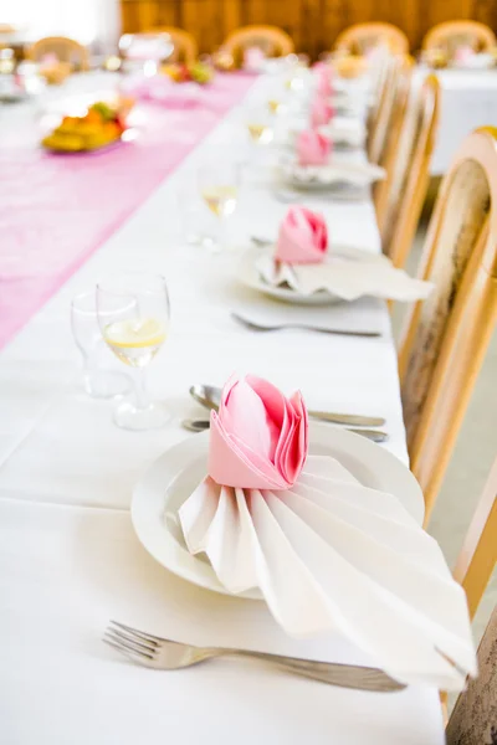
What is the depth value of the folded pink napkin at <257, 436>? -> 882 mm
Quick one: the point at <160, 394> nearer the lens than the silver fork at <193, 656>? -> No
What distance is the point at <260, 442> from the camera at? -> 881 mm
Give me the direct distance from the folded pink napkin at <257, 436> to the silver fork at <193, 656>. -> 184 mm
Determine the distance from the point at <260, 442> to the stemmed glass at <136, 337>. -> 204 mm
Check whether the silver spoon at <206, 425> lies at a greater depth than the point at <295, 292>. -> No
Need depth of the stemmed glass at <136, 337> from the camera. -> 1029 mm
